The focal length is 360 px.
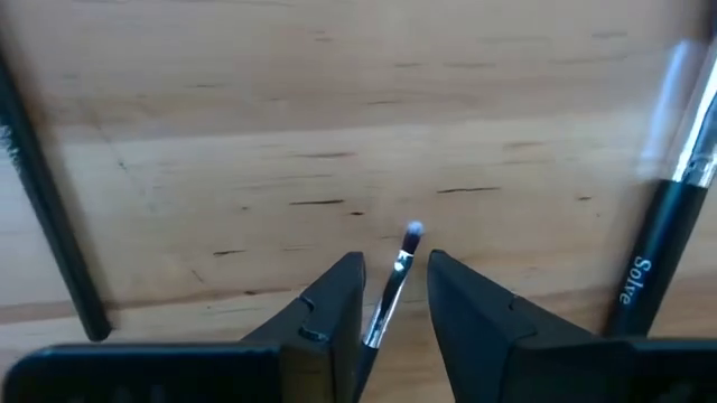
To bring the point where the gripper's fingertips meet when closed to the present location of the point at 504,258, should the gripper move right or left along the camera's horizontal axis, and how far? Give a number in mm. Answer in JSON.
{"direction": "right", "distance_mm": 32}

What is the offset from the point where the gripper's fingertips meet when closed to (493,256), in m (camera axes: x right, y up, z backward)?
(0.029, 0.002, -0.002)

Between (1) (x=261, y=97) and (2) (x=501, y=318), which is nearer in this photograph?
(2) (x=501, y=318)

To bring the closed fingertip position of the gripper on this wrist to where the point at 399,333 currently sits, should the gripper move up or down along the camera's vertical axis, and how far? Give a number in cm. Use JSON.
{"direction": "down", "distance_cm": 2.2}

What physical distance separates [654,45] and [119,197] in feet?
0.519

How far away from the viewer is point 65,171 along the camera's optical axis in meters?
0.085

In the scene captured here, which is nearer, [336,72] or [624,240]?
[336,72]

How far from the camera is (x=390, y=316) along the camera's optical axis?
0.109 meters

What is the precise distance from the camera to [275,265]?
99mm

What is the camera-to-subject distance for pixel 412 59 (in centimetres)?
9.7

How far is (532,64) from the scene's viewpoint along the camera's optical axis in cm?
10.4

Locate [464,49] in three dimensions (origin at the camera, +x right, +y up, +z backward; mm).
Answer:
(27, 42, -99)

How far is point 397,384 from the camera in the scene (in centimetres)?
11.3

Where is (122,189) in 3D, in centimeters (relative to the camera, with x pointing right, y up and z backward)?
(-6.0, 0.3, -8.8)

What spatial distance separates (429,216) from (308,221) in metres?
0.035

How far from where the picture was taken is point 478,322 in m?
0.070

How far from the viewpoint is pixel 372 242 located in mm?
103

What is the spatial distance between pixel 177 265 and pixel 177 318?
15mm

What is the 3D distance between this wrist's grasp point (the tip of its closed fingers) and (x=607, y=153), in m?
0.074

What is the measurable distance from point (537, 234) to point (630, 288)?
41 mm

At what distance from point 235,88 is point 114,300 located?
0.204ft

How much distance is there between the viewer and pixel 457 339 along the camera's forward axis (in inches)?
3.18

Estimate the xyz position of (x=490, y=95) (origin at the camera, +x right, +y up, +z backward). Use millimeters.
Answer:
(35, 30, -103)

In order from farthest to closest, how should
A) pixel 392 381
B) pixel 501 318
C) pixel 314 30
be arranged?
pixel 392 381, pixel 314 30, pixel 501 318

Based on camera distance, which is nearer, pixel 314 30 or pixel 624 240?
pixel 314 30

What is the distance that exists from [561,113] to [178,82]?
0.106m

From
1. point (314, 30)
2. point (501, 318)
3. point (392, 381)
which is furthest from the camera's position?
point (392, 381)
